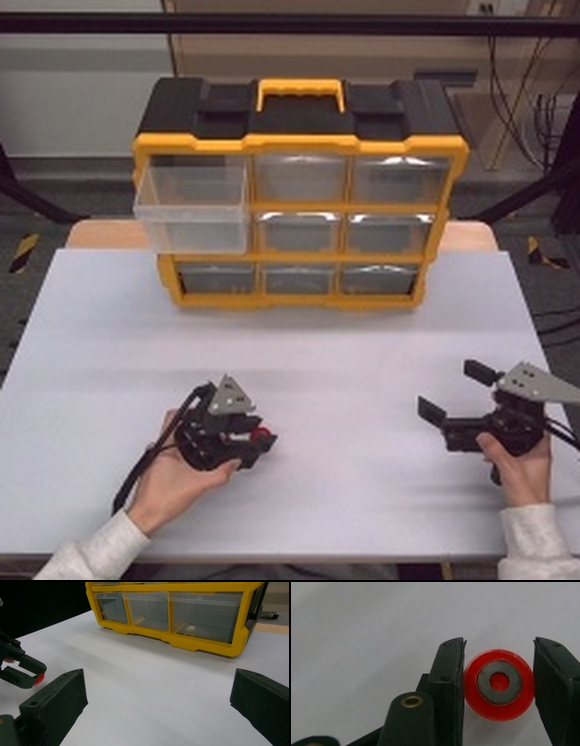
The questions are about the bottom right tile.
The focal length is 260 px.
I'm wondering how far the spot at pixel column 335, row 635 is from the spot at pixel column 362, row 618. (in millimetres) No need to be exact. -> Estimated: 17 mm.
I'm wondering how far the spot at pixel column 375, row 705 is from the small red wheel at column 499, row 685. (in millimetres) No need to be exact. -> Estimated: 69 mm.
I'm wondering how far the spot at pixel column 335, row 682 is from the spot at pixel column 554, row 596. (in millimetres) No need to be exact. -> Estimated: 134 mm.
I'm wondering how far the spot at pixel column 319, row 674 is from the spot at pixel column 451, row 623. (in millimetres) No need to be exact. -> Estimated: 73 mm.
